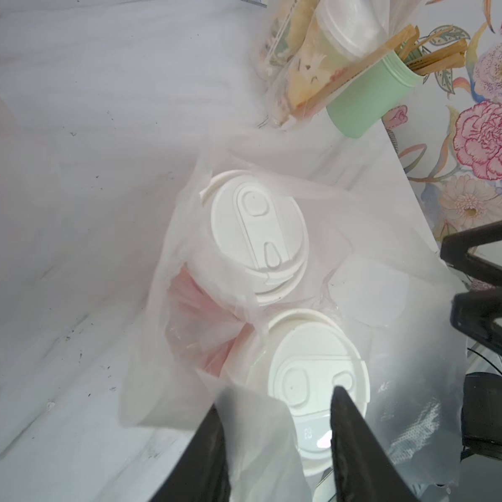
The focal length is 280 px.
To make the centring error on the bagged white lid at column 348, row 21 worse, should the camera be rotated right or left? Left
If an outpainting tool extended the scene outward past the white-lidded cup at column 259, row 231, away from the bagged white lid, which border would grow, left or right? Left
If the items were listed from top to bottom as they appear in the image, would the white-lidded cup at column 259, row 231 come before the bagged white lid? No
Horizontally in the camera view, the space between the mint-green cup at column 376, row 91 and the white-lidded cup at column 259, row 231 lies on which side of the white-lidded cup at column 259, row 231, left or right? Right
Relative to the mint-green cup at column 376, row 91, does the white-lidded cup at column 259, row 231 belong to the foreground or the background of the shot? The foreground
